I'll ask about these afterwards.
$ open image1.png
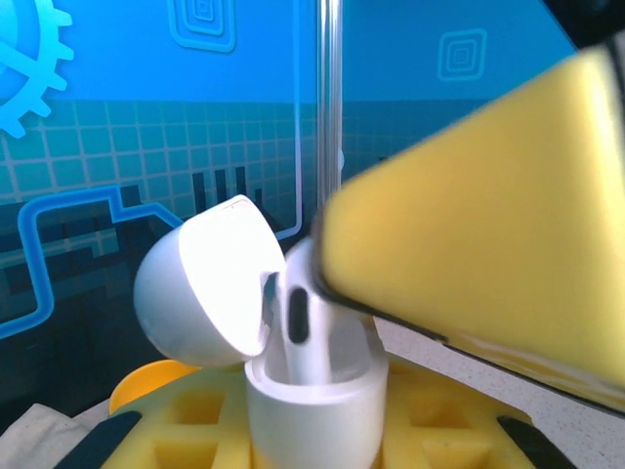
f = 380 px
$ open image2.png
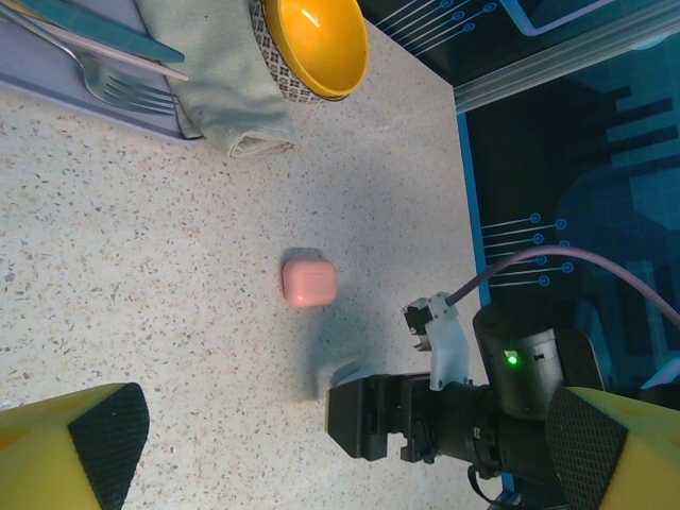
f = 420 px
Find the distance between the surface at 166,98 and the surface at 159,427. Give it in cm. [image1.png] It's about 55.8 cm.
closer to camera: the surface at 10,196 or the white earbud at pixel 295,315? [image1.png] The white earbud at pixel 295,315 is in front.
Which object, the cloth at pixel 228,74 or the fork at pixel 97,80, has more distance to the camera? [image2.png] the cloth
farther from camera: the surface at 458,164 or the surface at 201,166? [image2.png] The surface at 458,164 is farther.
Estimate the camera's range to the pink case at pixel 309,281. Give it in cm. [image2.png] The depth is 37.0 cm.
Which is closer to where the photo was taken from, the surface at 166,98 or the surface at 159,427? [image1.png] Going with the surface at 159,427.
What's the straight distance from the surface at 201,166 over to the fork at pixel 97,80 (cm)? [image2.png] About 8.9 cm.
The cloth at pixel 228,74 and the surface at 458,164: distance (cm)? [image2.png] It's about 49.1 cm.
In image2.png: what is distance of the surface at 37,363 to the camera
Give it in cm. Depth: 22.8 cm.
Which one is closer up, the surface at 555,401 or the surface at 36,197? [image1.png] The nearer one is the surface at 36,197.
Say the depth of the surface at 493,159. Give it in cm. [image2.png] Estimated at 76.9 cm.
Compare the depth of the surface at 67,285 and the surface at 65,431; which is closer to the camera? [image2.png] the surface at 65,431
